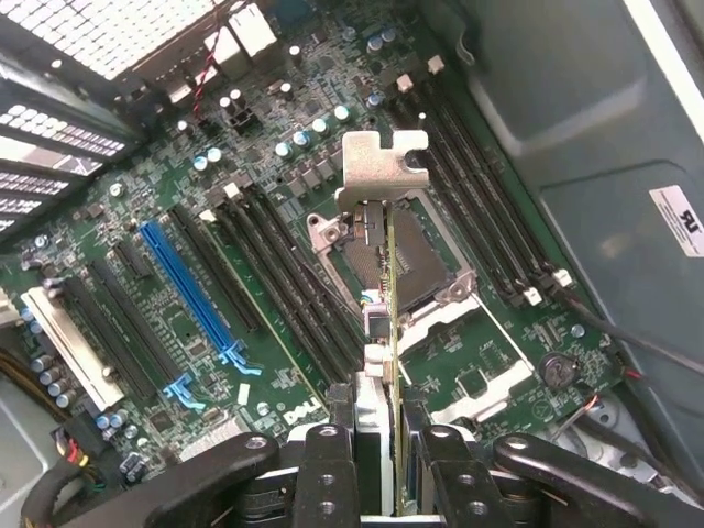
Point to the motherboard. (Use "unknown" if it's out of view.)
(x=197, y=252)
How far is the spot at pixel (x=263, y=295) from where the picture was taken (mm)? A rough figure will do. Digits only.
249
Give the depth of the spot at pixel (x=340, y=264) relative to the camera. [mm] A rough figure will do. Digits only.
268
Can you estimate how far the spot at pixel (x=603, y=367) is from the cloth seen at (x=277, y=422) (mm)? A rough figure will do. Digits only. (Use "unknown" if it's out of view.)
unknown
